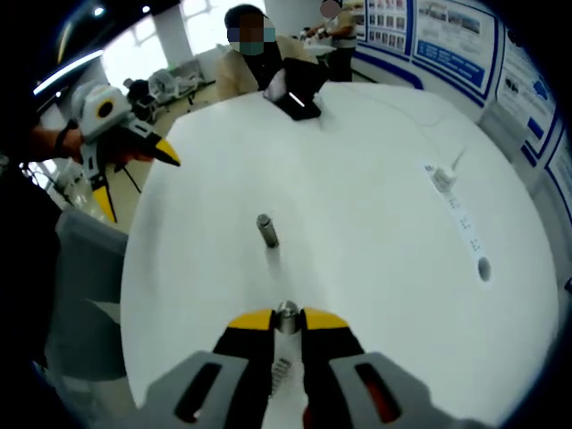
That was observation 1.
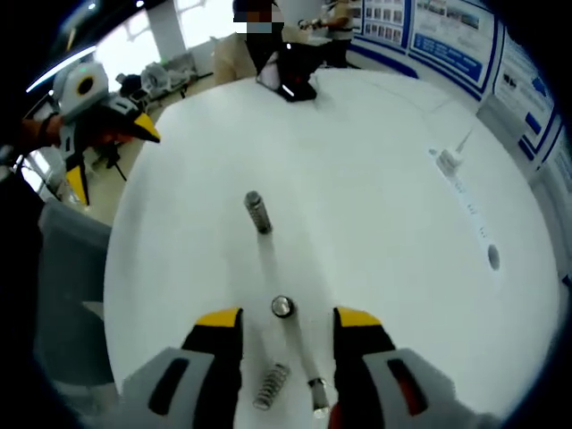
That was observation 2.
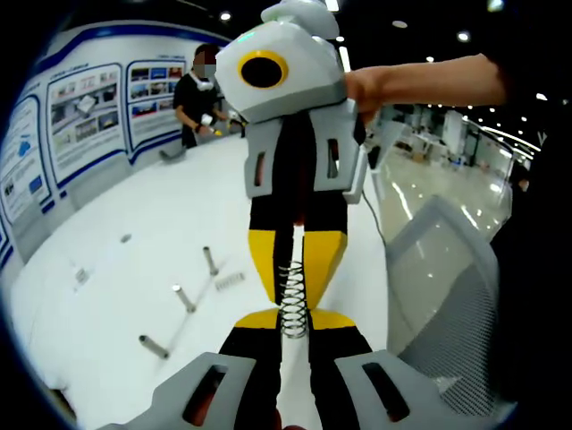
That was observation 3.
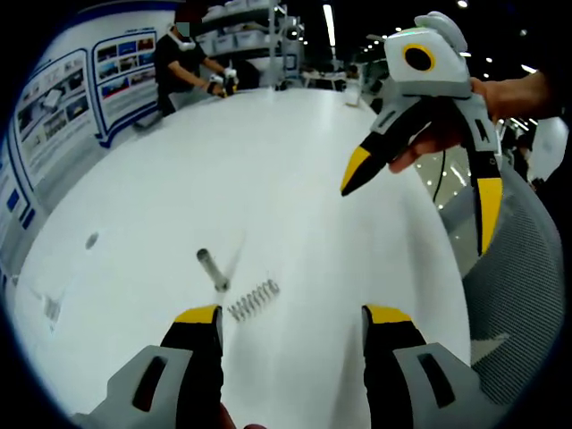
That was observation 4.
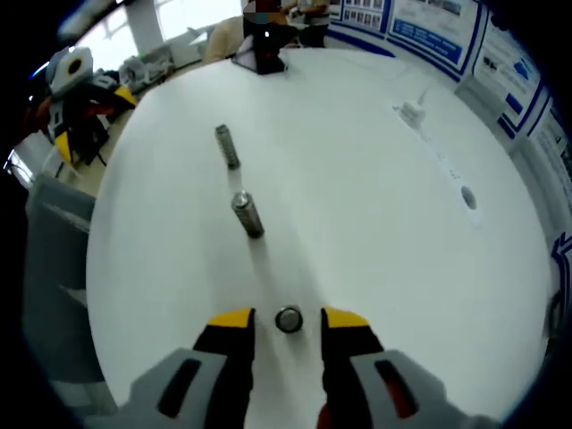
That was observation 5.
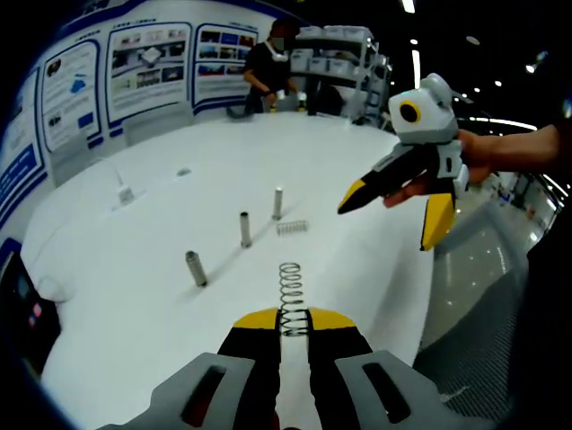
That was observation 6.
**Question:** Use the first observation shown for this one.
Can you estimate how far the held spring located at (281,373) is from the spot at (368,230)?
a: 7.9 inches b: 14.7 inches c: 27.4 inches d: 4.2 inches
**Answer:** a

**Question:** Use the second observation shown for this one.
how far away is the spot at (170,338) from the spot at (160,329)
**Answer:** 0.7 inches

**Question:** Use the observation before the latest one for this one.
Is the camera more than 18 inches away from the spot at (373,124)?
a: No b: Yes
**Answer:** a

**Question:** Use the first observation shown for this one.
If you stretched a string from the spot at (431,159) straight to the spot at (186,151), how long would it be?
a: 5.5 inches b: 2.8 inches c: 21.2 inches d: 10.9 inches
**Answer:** c

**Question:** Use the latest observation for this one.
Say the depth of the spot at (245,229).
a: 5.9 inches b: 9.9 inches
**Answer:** b

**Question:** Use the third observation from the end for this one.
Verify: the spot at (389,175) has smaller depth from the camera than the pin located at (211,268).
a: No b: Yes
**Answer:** a

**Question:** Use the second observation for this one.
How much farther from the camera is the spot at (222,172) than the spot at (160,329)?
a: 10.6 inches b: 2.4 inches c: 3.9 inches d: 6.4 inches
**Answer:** c

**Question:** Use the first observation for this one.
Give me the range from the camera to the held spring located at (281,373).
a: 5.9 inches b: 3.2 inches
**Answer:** a

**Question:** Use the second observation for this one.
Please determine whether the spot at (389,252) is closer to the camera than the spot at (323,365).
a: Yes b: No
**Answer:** b

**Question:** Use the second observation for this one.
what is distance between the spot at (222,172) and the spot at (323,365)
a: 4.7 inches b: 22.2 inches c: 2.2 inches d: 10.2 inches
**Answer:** d

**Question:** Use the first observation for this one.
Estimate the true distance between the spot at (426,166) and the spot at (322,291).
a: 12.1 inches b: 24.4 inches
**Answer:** a

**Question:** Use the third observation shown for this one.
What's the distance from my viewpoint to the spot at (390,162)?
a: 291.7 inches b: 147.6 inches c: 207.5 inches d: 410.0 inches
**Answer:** b

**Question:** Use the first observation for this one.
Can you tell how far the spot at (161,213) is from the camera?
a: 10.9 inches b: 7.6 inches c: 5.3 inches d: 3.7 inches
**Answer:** a

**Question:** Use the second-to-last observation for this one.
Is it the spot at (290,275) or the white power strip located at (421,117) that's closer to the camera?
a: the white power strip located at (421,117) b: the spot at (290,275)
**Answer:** b

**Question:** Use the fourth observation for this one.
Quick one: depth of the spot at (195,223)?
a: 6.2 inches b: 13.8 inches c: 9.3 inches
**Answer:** c

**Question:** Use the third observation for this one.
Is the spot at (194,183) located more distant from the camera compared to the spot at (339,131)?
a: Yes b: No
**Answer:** a

